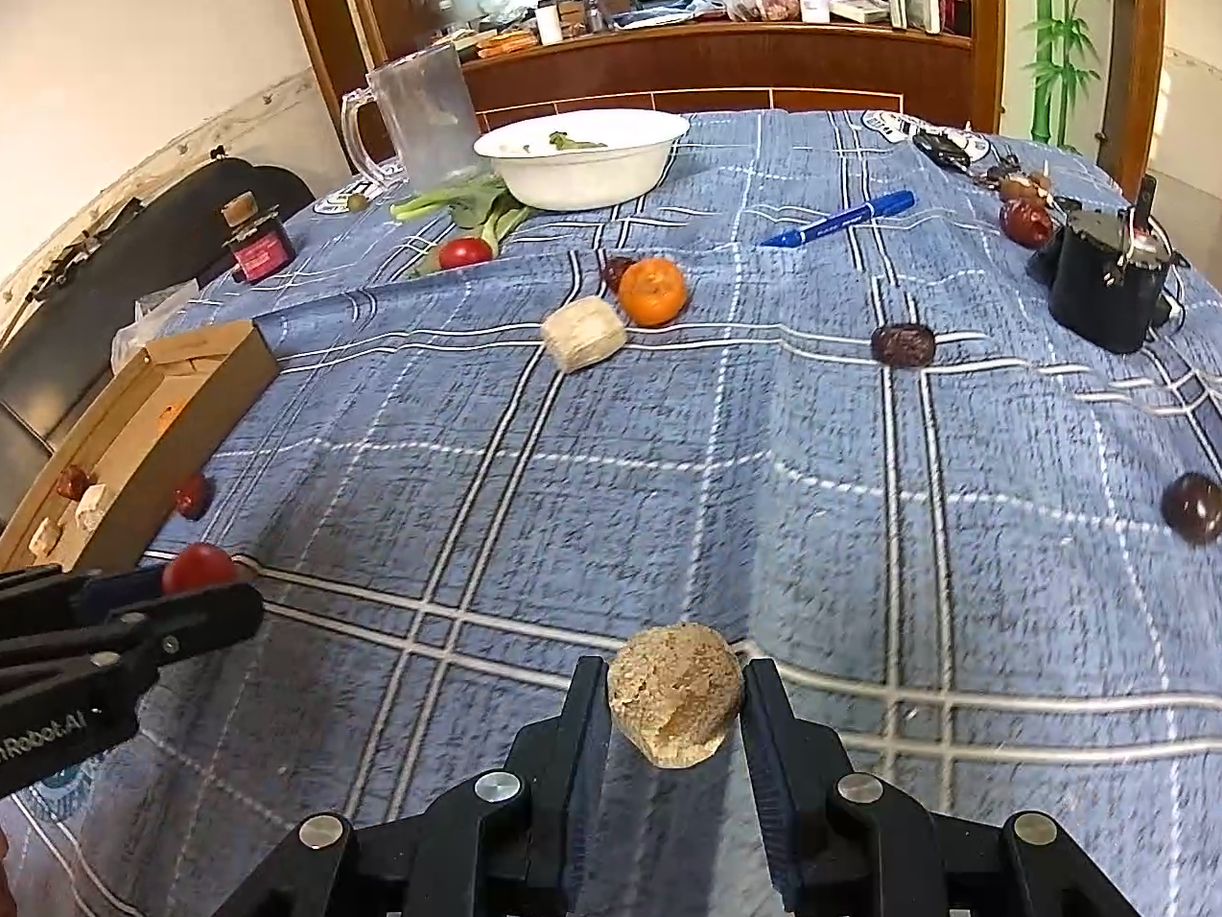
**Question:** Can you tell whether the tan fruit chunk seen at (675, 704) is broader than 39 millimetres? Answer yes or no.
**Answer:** no

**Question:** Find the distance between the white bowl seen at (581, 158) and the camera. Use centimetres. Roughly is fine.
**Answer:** roughly 31 centimetres

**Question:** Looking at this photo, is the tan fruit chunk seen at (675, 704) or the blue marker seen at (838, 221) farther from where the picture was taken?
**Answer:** the blue marker

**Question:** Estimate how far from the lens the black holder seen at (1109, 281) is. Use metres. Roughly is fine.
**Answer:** roughly 0.19 metres

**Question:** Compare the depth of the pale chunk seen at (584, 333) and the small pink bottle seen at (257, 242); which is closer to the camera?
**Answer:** the pale chunk

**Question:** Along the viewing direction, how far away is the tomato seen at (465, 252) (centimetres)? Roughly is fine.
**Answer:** roughly 31 centimetres

